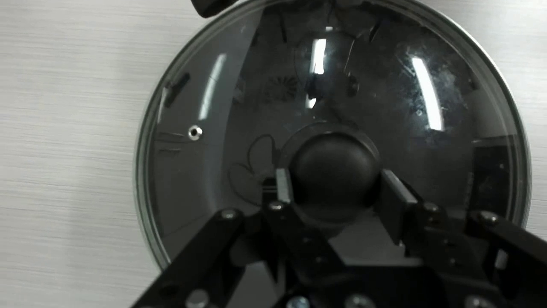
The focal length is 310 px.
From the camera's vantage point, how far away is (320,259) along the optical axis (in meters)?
0.09

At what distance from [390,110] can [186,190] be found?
154mm

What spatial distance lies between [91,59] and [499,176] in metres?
0.39

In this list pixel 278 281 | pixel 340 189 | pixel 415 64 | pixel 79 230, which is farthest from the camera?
pixel 79 230

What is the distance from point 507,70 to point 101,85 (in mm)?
423

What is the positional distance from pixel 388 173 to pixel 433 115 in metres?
0.08

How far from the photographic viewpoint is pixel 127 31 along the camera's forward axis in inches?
13.49

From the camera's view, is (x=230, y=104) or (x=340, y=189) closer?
(x=340, y=189)

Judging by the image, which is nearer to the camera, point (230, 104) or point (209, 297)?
point (209, 297)

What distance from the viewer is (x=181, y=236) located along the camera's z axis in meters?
0.23

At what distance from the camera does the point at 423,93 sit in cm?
21.1

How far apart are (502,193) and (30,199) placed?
1.425ft

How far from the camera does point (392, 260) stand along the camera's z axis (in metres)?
0.20

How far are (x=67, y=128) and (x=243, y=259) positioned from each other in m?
0.32

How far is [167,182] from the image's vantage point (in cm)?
23.0

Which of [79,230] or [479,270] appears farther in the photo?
[79,230]

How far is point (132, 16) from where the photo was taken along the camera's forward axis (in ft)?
1.13

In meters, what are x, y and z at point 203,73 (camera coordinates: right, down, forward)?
(-0.052, -0.059, 0.228)

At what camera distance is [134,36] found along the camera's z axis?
342 mm

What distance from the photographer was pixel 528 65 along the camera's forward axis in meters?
0.31

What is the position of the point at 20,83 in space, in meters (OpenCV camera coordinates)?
(-0.282, -0.080, 0.348)

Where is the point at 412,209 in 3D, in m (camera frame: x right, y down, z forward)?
(0.057, 0.023, 0.129)

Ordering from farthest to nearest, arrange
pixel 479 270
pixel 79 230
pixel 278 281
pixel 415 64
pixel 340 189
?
1. pixel 79 230
2. pixel 415 64
3. pixel 340 189
4. pixel 278 281
5. pixel 479 270
